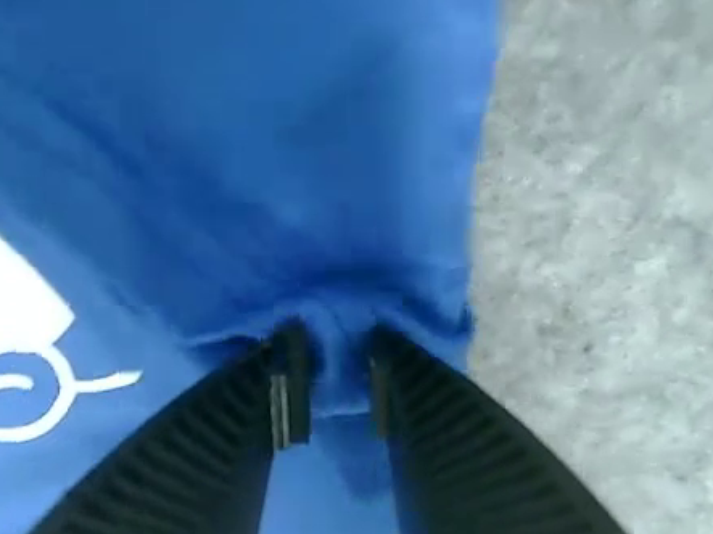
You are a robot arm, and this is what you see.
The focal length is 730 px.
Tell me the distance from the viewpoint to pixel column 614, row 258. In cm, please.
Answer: around 14.6 centimetres
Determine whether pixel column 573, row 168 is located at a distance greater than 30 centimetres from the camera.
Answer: no
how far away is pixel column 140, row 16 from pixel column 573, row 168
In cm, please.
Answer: around 8.1 centimetres
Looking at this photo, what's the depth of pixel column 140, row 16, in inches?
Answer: around 4.2 inches
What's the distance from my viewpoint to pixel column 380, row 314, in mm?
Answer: around 128 millimetres
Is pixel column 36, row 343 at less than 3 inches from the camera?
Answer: no
